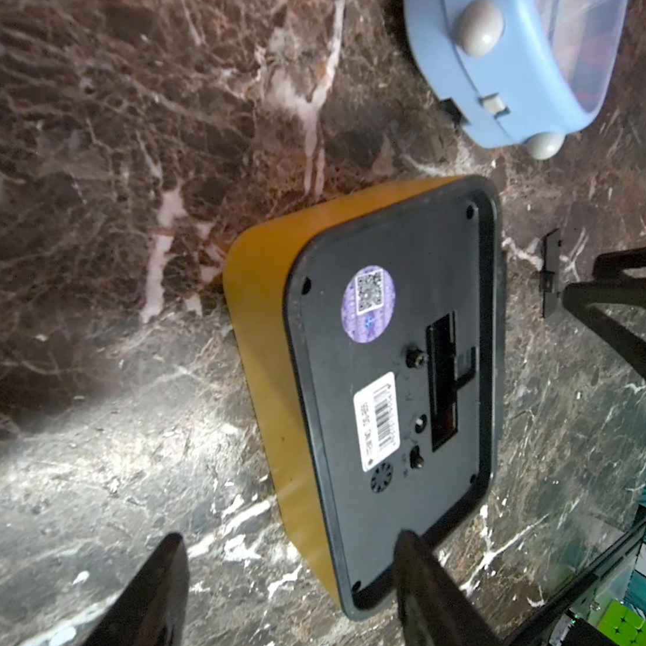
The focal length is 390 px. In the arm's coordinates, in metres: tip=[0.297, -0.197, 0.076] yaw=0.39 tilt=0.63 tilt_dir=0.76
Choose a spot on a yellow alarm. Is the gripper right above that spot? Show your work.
Yellow alarm: at (392, 365)
Where the gripper would land: (193, 441)
Gap right in the picture ≈ 0.059 m
Gap up in the picture ≈ 0.026 m
Picture right, in the arm's axes = (cos(yaw), sin(yaw)) = (cos(0.39), sin(0.39)) = (0.925, 0.380)
Picture up, in the arm's axes = (-sin(yaw), cos(yaw)) = (-0.380, 0.925)
Move = gap right × picture right + gap up × picture up = 0.059 × (0.925, 0.380) + 0.026 × (-0.380, 0.925) = (0.045, 0.046) m
Goal = tip + move = (0.297, -0.197) + (0.045, 0.046) = (0.342, -0.151) m
Distance to move = √(0.045² + 0.046²) = 0.064 m
Lined up (within 0.02 m)? 0.064 ≥ 0.02, so no
